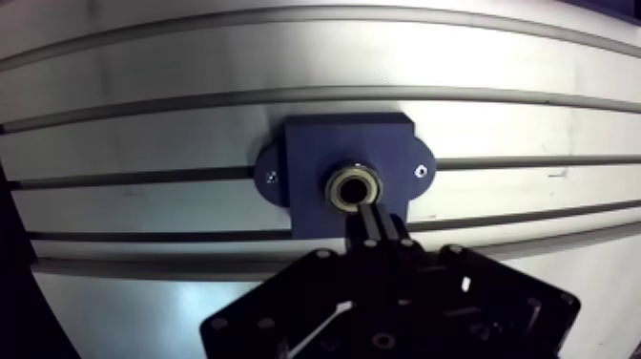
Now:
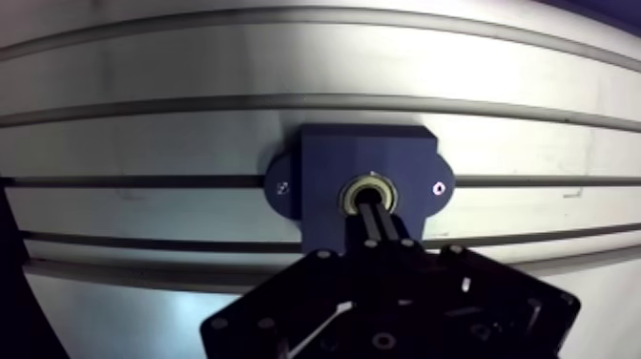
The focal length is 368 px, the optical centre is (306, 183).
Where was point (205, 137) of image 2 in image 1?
[198, 133]
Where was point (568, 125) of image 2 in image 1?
[547, 107]
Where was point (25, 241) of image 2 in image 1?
[32, 241]
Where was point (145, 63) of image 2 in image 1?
[139, 67]
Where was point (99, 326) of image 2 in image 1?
[105, 319]
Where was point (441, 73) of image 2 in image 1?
[417, 62]
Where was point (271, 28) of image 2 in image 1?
[254, 28]
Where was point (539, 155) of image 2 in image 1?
[520, 136]
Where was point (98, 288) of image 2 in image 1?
[103, 283]
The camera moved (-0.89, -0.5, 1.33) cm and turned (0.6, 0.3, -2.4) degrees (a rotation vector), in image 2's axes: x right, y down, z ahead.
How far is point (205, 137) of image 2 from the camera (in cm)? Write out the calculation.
Match in image 1: (198, 133)
Lens distortion: small
With the camera's turn undone = (198, 133) rotated by (-0.6, -0.3, 2.4) degrees = (198, 132)
Disparity in x = 198 - 205 = -7 px, too small to triangulate
Depth by eye ≈ 21.3 cm
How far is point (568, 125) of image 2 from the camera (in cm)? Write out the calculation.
Match in image 1: (547, 107)
Lens distortion: too large to triangulate
Depth by eye ≈ 21.1 cm
